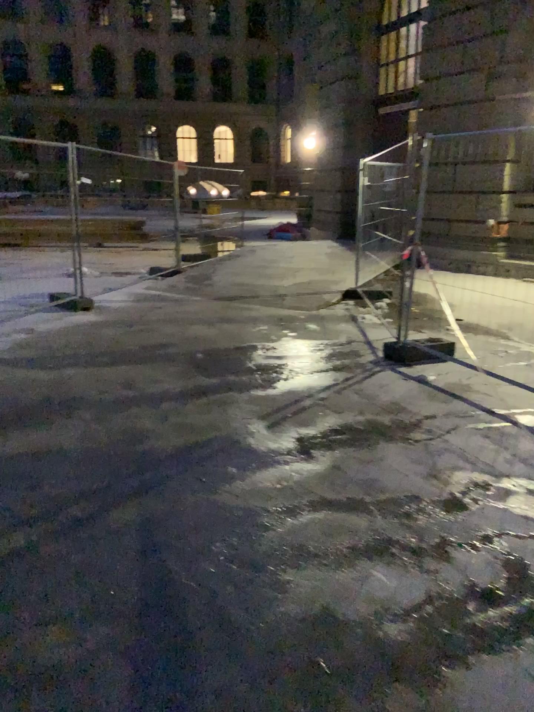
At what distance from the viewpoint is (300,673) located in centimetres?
187

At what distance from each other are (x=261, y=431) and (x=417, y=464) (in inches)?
39.0

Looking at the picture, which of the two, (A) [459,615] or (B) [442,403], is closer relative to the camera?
(A) [459,615]

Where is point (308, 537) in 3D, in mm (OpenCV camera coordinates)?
(190, 837, 2623)

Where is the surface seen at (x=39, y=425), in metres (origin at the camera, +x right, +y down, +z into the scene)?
(-1.43, 0.49, 3.73)

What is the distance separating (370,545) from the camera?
2.57 meters

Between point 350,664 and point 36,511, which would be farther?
point 36,511

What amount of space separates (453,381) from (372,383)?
2.28 ft

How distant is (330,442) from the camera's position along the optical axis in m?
3.62

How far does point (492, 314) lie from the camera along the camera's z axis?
14.7 ft

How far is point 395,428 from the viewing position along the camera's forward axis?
12.6 ft

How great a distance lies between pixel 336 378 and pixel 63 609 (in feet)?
9.95

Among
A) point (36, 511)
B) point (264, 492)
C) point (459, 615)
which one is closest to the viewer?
point (459, 615)

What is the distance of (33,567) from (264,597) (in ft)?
3.05

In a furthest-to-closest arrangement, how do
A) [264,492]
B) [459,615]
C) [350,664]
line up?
[264,492] → [459,615] → [350,664]

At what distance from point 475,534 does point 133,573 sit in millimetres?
1508

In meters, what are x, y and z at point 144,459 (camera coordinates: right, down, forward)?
(-0.68, 0.62, 3.33)

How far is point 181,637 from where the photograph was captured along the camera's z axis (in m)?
2.00

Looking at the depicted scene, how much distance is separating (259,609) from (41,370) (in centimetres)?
330

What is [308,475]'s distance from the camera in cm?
319

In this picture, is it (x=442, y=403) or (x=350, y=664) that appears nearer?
(x=350, y=664)

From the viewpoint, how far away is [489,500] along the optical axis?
2.95 metres

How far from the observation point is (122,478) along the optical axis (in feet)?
10.2
